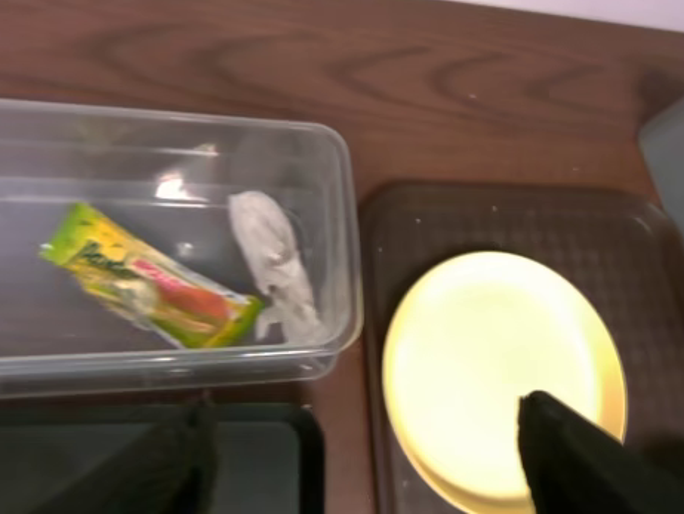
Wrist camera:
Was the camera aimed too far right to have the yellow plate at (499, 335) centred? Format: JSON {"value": "no"}
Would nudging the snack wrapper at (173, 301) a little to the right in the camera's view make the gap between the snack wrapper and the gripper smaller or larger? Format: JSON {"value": "smaller"}
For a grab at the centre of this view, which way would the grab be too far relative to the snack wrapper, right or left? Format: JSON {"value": "right"}
